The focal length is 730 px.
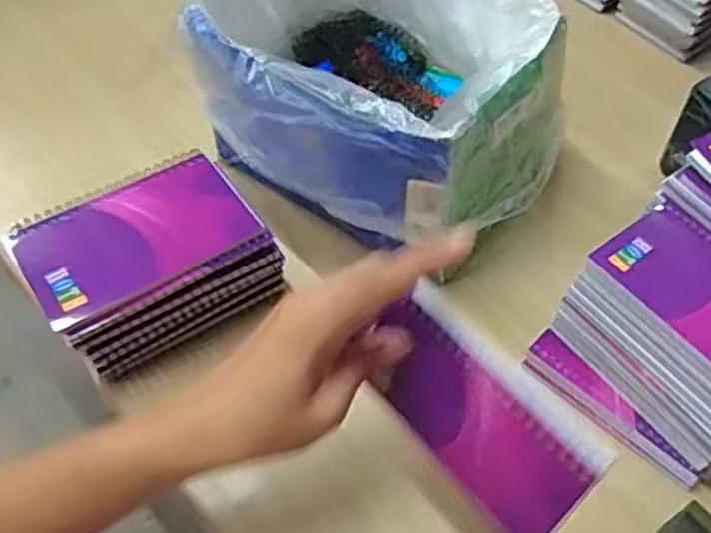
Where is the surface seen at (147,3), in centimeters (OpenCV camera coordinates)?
(-20.1, -25.7, 73.7)

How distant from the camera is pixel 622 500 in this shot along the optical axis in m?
0.423

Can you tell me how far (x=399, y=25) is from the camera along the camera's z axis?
61.0 cm

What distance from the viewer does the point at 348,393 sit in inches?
13.50

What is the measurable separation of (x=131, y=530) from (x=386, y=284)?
43.58 inches

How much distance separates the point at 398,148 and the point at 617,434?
22.5 cm

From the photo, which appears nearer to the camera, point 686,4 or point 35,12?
point 686,4

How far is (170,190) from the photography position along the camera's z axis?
1.573 ft

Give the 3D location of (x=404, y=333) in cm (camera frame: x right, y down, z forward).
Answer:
(2.4, 3.3, 35.4)

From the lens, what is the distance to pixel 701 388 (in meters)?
0.397

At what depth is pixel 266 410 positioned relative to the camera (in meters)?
0.332

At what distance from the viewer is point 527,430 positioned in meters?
0.311

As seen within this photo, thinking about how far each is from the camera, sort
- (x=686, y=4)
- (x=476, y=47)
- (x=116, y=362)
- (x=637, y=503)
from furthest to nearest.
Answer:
(x=686, y=4) > (x=476, y=47) > (x=116, y=362) > (x=637, y=503)

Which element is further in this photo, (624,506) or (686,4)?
(686,4)

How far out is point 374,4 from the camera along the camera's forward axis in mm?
618

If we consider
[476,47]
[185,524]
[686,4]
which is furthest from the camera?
[185,524]

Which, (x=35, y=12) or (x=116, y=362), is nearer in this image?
(x=116, y=362)

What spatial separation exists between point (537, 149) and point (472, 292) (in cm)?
11.5

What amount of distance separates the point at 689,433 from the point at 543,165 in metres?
0.214

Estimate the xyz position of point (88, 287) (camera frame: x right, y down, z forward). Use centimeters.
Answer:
(-17.7, 1.4, 51.0)

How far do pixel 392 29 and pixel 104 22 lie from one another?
0.315 meters

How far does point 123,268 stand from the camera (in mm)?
509

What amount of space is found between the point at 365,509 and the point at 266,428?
5.24 inches
